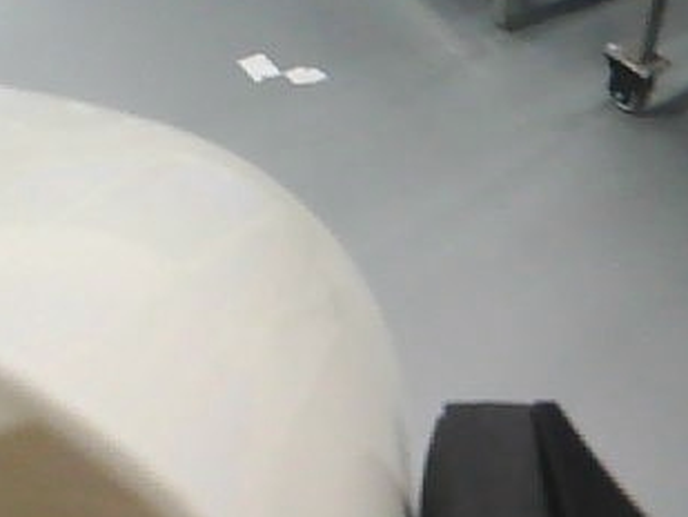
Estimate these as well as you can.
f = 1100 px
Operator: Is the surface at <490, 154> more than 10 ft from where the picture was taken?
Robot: no
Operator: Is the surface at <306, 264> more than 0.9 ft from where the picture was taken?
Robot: no
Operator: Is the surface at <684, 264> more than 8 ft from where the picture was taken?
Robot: no
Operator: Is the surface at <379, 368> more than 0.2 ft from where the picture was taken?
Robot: yes
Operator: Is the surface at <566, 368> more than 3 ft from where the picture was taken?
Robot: yes
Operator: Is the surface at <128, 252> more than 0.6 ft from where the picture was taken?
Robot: no
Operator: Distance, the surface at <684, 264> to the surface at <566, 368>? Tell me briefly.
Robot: Just about 0.9 ft.
